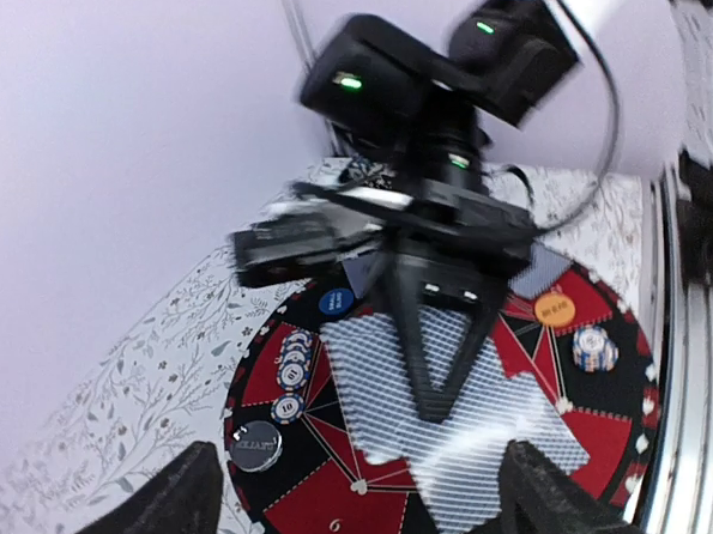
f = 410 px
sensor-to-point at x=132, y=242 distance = 61.4 centimeters
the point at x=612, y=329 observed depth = 38.7 centimeters
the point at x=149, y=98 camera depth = 58.6 centimeters
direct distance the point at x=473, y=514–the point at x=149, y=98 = 70.6 centimeters
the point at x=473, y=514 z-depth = 15.3 centimeters
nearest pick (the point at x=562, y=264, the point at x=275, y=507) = The point at x=275, y=507
